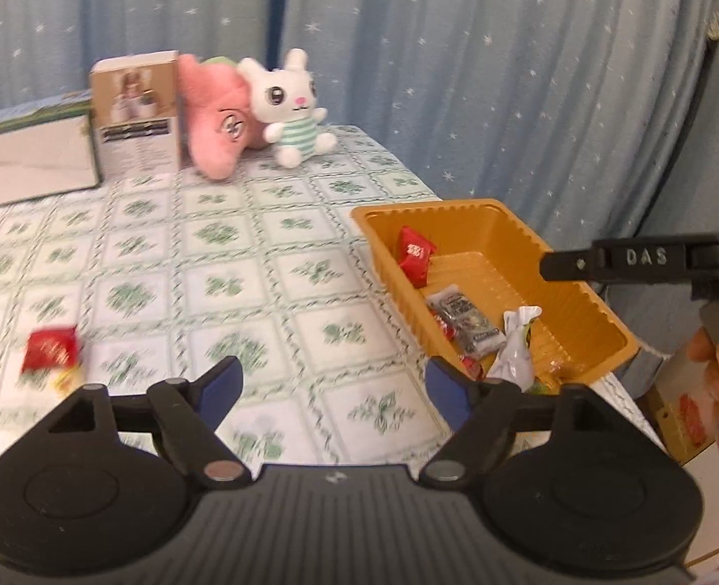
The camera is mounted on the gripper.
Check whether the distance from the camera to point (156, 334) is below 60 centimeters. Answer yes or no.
Yes.
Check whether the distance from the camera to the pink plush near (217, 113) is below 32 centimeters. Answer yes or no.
No.
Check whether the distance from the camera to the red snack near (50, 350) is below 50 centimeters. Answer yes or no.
Yes.
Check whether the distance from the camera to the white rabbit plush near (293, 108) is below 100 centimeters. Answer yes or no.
Yes.
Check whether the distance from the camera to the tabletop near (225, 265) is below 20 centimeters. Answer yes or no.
No.
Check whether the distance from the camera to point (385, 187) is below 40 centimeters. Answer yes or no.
No.
